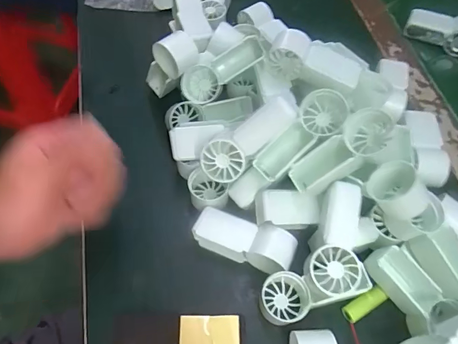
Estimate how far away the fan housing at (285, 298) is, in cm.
32.2
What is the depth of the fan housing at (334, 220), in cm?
31.5
